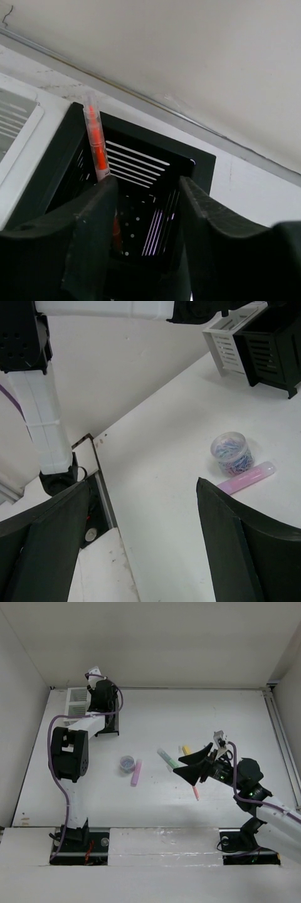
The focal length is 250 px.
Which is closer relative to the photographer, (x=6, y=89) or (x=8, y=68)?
(x=6, y=89)

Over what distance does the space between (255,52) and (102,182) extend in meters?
0.200

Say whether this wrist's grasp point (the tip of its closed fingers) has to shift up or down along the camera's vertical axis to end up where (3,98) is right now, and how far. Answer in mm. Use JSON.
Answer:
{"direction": "up", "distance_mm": 53}

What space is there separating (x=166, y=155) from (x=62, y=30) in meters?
0.241

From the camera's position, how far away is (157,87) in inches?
13.01

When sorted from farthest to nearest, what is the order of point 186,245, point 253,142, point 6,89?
point 253,142 → point 6,89 → point 186,245

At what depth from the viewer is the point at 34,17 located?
0.310 metres

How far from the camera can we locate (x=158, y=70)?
304mm

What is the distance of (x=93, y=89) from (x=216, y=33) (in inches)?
6.54

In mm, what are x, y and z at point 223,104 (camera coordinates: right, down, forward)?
(93, -58, 309)

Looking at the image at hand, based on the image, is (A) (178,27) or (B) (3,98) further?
(A) (178,27)

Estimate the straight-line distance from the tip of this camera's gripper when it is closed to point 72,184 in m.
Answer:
0.053

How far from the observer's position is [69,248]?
0.072 meters

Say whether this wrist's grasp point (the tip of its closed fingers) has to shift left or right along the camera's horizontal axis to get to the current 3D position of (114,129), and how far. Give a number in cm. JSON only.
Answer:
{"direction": "left", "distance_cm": 2.2}

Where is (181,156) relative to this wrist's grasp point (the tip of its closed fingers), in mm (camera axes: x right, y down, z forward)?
(23, -14, 18)

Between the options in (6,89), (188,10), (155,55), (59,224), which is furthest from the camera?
(155,55)

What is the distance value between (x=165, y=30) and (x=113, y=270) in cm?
22.9

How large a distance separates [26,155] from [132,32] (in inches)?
7.63

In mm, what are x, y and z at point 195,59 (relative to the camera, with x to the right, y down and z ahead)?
(50, -100, 270)

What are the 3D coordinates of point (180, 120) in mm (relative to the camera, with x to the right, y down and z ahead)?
(43, -42, 344)

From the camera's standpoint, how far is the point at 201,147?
0.327 m

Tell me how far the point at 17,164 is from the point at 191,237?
0.341 feet

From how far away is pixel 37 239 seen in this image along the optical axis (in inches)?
2.13

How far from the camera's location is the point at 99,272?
0.106 m

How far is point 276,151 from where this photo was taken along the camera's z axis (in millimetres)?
345

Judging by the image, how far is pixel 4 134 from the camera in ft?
0.740

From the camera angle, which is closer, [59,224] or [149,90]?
[59,224]
